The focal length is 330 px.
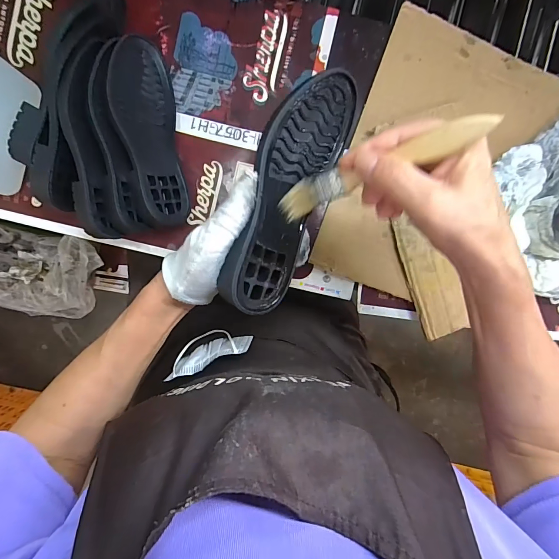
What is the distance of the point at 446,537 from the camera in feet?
0.591

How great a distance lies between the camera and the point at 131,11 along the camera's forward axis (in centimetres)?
38.0

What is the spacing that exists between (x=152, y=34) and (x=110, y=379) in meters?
0.381

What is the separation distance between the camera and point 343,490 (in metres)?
0.185

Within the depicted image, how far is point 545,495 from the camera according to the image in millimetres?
245

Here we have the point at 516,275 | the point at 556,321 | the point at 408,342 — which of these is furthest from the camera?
the point at 408,342

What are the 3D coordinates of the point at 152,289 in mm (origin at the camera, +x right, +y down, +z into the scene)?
(-105, 8, 277)

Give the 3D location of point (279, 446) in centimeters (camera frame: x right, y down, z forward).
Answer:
(0.0, 9.1, 18.1)

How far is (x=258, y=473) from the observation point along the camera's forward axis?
0.528ft

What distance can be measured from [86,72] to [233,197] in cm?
23.4

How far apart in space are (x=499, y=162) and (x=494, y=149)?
1.7 cm

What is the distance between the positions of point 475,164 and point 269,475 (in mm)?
207

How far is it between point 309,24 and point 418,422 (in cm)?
138.6

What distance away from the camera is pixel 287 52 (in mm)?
393

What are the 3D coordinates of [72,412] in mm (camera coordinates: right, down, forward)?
(-170, 109, 275)

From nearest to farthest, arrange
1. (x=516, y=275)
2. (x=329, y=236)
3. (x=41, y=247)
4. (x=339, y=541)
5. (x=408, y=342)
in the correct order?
(x=339, y=541) → (x=516, y=275) → (x=329, y=236) → (x=41, y=247) → (x=408, y=342)

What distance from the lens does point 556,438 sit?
10.61 inches

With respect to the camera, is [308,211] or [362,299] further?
[362,299]

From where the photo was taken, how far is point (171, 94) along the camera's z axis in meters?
0.387

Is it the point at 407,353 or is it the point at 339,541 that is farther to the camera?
the point at 407,353

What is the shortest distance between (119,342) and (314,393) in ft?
0.552

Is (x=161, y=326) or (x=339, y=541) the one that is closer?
(x=339, y=541)

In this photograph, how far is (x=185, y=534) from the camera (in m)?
0.161
